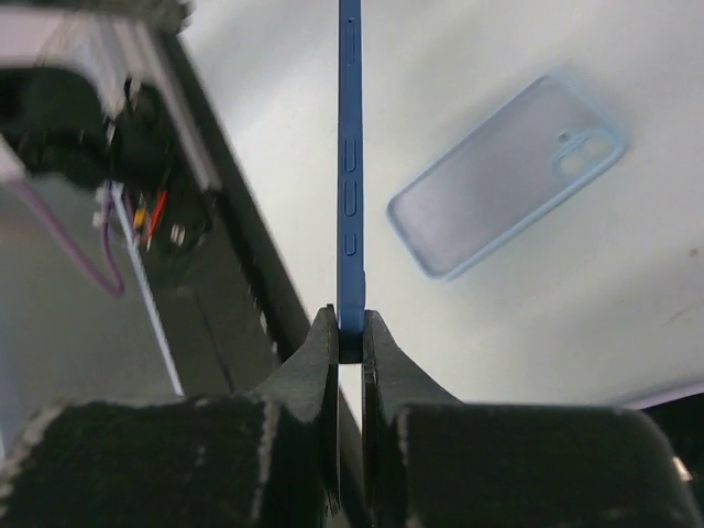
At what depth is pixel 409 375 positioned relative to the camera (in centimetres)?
8.7

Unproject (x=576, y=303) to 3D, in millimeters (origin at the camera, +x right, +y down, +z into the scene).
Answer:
(138, 23, 267)

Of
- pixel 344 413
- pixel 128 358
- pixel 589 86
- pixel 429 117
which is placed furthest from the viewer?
pixel 128 358

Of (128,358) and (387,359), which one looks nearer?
(387,359)

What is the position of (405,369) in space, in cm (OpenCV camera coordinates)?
(1.0, 2.1, 9.0)

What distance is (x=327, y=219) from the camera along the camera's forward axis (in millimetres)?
359

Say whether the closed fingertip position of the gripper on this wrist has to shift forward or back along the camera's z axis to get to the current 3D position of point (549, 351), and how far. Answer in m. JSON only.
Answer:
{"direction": "forward", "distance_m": 0.123}

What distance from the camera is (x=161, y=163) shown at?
0.43m

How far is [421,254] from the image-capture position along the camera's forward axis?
31.7 centimetres

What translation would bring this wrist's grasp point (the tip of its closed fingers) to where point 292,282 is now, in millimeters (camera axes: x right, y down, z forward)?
(-55, -3, 226)

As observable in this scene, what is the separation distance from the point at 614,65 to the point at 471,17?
10.7cm

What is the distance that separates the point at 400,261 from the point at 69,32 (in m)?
0.57

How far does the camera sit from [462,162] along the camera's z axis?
308mm

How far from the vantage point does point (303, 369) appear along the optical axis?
0.09m

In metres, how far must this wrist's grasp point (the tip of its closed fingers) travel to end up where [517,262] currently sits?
0.17

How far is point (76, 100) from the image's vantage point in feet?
1.13

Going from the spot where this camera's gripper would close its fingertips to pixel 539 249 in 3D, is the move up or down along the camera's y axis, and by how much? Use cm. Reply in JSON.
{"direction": "up", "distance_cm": 2.8}

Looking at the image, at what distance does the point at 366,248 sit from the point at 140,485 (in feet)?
1.02

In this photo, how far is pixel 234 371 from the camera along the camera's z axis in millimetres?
388

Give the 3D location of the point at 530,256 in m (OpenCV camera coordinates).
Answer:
(0.114, -0.006, 0.282)

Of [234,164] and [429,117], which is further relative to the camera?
[234,164]

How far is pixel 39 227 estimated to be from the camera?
0.57 meters

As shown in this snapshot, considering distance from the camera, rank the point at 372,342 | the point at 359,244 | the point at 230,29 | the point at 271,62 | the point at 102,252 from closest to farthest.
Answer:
the point at 372,342, the point at 359,244, the point at 271,62, the point at 230,29, the point at 102,252

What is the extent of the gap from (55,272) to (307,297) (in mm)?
387

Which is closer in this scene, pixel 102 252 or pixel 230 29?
pixel 230 29

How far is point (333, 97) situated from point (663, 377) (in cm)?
31.0

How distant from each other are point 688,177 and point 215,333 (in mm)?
378
